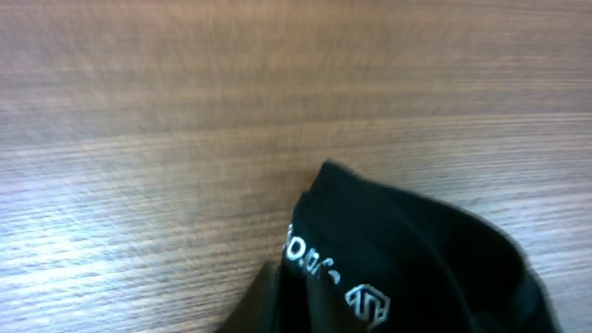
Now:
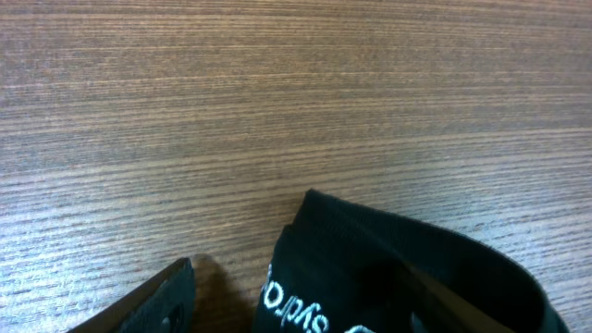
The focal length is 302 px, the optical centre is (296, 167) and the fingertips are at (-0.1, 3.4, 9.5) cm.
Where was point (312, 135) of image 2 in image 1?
[325, 113]
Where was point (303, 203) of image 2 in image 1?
[320, 172]
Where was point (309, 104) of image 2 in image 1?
[323, 85]
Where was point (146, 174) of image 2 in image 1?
[176, 145]
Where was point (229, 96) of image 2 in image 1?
[251, 77]
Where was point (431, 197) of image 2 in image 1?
[434, 172]
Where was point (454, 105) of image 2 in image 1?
[461, 89]
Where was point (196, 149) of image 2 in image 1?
[221, 124]
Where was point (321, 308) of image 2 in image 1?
[334, 263]
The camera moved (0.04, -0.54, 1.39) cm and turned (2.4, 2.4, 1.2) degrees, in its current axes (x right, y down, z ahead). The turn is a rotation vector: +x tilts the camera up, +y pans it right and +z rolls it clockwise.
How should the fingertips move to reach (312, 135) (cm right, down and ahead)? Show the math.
In image 1: (325, 113)
Lens distortion: small
Corrected for the turn = (325, 113) rotated by (-2.4, -2.4, -1.2) degrees = (311, 126)
Parallax in y = 126 - 135 = -9 px, too small to triangulate
Depth ≈ 12.4 cm
Right of the camera = (x - centre x) × depth / focal length = (312 - 296) × 12.4 / 302 = 0.7 cm
Down from the camera = (y - centre y) × depth / focal length = (135 - 167) × 12.4 / 302 = -1.3 cm
From the fingertips = (right, down, depth) - fingertips = (0.7, -1.3, 12.4) - (-0.1, 3.4, 9.5) = (0.8, -4.7, 2.9) cm
Between the fingers? no
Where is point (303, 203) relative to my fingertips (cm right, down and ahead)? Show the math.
In image 1: (320, 172)
Lens distortion: small, but there's too little parallax to triangulate reliably
Depth ≈ 11.5 cm
Right of the camera = (x - centre x) × depth / focal length = (303 - 296) × 11.5 / 302 = 0.3 cm
Down from the camera = (y - centre y) × depth / focal length = (203 - 167) × 11.5 / 302 = 1.4 cm
From the fingertips = (right, down, depth) - fingertips = (0.3, 1.4, 11.5) - (-0.1, 3.4, 9.5) = (0.4, -2.0, 2.0) cm
Between the fingers? no
